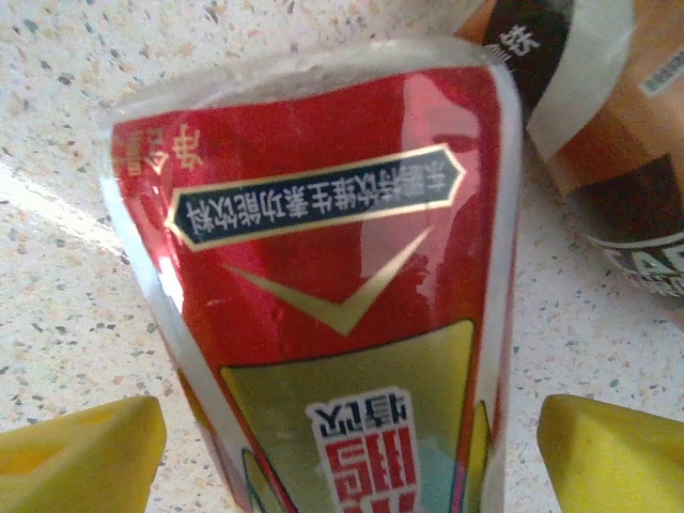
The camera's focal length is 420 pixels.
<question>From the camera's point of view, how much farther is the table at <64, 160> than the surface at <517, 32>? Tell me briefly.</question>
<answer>by 24 mm</answer>
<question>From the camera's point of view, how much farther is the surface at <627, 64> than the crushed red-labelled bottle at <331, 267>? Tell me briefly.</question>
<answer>by 21 mm</answer>
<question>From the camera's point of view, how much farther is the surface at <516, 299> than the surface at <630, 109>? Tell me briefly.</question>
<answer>by 58 mm</answer>
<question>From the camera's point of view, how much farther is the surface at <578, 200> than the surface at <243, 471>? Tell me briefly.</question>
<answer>by 30 mm</answer>
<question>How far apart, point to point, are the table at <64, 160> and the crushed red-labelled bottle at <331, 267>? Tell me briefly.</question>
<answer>roughly 91 mm</answer>
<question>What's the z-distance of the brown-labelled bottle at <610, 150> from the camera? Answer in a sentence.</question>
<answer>It's 86 mm away.</answer>
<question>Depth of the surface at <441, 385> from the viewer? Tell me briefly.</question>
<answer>Around 66 mm.</answer>
